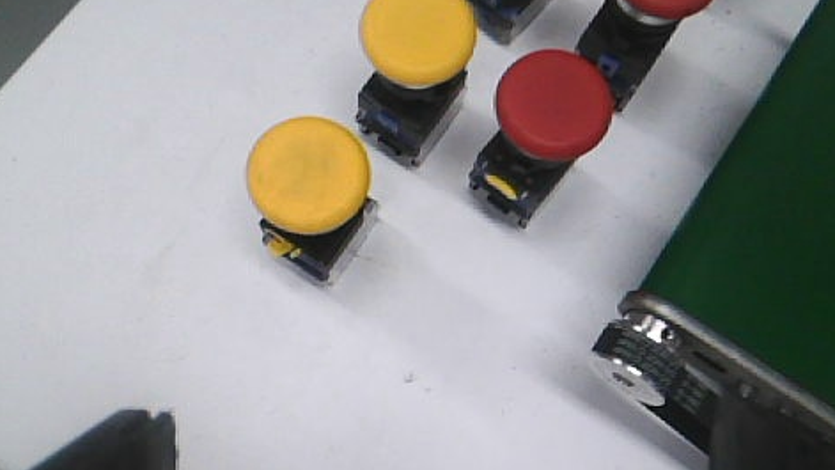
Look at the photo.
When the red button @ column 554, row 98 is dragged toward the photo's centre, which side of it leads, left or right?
left
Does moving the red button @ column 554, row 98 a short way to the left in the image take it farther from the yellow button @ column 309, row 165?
no
